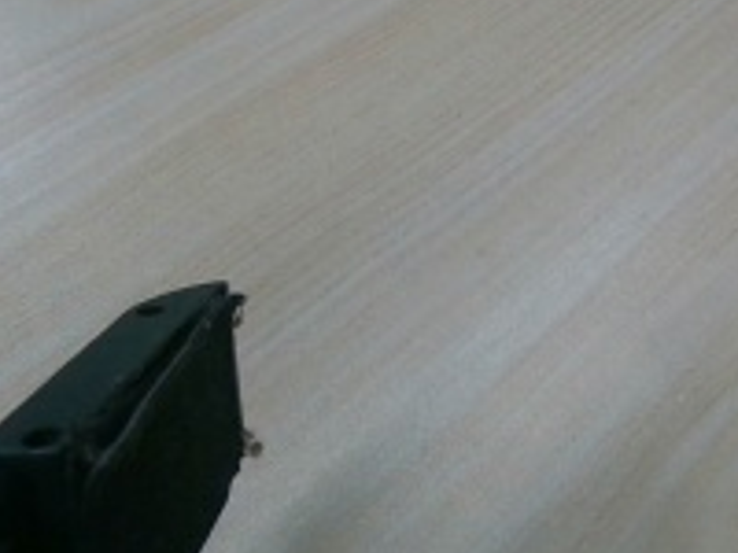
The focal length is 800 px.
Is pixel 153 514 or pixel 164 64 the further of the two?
pixel 164 64

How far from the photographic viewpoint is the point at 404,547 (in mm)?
119

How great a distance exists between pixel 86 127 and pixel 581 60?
0.103 metres

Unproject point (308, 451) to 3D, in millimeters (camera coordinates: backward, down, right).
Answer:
(-128, 27, -9)

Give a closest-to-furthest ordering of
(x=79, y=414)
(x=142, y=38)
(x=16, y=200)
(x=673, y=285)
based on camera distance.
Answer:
(x=79, y=414) → (x=673, y=285) → (x=16, y=200) → (x=142, y=38)

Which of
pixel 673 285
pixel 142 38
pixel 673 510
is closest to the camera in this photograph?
pixel 673 510

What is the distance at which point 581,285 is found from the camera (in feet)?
0.457

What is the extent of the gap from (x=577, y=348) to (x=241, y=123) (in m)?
0.081

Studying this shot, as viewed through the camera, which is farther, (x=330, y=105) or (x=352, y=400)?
(x=330, y=105)

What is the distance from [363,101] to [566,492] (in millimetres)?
89

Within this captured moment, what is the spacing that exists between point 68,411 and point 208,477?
0.076 ft

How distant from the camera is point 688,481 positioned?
11.9cm

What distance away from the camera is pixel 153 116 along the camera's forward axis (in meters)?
0.169

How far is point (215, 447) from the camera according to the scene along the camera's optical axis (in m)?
0.092

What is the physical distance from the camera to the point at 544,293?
13.9 centimetres

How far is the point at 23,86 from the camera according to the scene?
177 millimetres

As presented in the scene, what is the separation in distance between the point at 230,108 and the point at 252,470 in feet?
0.253

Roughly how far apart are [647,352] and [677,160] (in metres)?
0.044

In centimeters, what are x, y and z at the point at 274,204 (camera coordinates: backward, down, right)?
(-15.5, -1.4, -1.7)

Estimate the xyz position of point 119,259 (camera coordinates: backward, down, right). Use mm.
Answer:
(-151, -3, -44)

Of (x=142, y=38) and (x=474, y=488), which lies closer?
(x=474, y=488)

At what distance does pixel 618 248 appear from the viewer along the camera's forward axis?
0.143m

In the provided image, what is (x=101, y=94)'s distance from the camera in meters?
0.174
